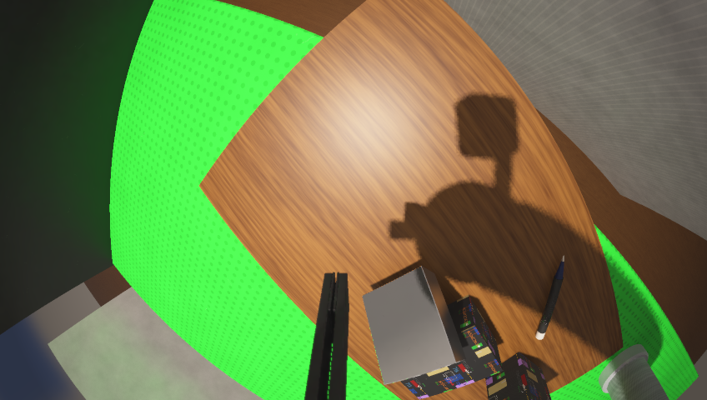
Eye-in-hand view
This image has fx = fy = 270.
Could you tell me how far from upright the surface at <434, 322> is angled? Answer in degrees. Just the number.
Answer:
41
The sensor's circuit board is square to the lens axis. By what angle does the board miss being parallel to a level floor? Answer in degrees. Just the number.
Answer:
21
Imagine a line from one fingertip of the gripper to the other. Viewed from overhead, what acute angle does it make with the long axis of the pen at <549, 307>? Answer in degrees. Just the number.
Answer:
86
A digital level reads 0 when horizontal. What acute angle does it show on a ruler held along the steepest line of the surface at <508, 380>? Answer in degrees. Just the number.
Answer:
90
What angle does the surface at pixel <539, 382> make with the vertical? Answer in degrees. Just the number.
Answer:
0
